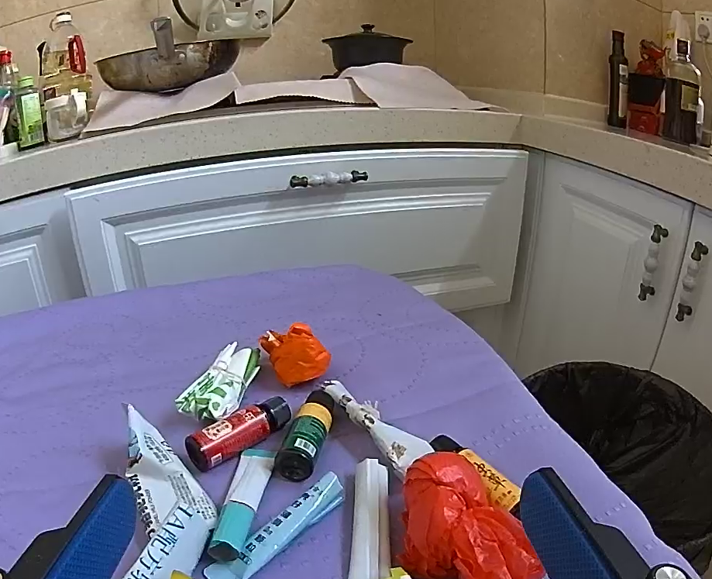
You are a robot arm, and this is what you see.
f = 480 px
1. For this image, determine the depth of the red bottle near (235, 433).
Along the camera's viewing axis, the red bottle near (235, 433) is 0.271 m out.
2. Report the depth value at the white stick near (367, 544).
The distance from the camera to the white stick near (367, 544) comes out to 0.210 m.
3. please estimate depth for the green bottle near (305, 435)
From the lens, the green bottle near (305, 435) is about 0.266 m away.
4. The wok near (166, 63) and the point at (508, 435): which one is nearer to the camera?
Of the wok near (166, 63) and the point at (508, 435), the one in front from the camera's view is the point at (508, 435).
